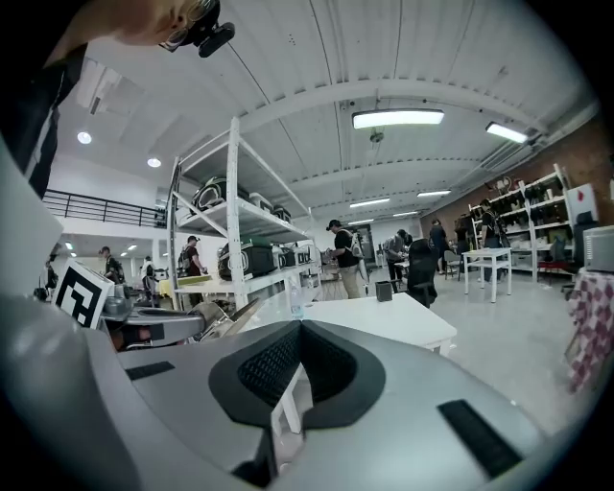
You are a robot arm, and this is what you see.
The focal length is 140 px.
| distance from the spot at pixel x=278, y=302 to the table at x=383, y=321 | 116.2 centimeters. |
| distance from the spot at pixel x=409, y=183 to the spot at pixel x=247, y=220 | 460.8 centimeters. |
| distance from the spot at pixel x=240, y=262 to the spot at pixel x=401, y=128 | 280.2 centimeters. |
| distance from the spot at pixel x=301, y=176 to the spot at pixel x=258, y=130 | 149.1 centimeters. |
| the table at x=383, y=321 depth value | 61.1 centimeters. |
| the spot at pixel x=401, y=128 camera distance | 162.0 centimeters. |
